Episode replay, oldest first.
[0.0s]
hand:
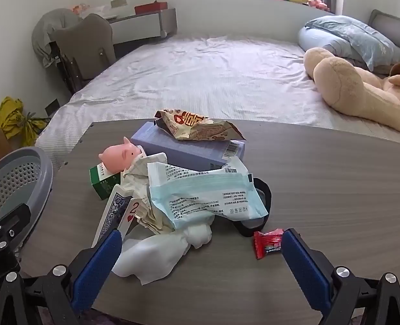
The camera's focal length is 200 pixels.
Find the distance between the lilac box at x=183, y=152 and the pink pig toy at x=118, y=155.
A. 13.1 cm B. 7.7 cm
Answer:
B.
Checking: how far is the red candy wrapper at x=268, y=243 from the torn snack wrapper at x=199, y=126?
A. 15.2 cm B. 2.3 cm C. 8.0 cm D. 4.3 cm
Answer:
A.
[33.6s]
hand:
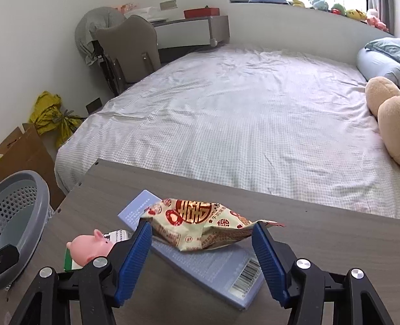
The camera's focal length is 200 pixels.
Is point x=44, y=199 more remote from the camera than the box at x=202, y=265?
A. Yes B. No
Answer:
A.
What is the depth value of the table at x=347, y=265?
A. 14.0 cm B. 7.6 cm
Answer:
A.
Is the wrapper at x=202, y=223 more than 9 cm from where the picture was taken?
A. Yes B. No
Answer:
A.
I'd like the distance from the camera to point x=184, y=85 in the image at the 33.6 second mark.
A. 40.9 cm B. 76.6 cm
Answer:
B.
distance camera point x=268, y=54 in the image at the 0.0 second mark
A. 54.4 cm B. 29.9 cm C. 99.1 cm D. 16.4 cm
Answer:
C.
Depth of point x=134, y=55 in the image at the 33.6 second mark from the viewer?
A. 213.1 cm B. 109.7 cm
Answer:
B.
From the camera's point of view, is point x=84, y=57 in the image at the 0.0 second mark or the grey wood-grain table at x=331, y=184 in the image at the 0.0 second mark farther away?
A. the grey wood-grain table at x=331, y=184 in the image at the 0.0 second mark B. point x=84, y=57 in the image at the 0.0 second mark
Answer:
B.
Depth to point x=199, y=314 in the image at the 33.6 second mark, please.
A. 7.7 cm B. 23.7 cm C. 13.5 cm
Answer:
C.
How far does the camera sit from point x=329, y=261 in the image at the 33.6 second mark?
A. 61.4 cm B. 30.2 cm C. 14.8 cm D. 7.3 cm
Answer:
C.
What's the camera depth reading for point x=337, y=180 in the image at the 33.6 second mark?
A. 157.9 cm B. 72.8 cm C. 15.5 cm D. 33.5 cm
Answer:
D.
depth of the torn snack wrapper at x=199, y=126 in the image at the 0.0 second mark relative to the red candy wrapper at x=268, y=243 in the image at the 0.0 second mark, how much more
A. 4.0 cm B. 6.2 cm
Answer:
B.
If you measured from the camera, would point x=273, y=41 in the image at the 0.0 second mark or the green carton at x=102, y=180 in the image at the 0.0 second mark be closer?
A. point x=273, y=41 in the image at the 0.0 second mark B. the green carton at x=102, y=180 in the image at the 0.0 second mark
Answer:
B.
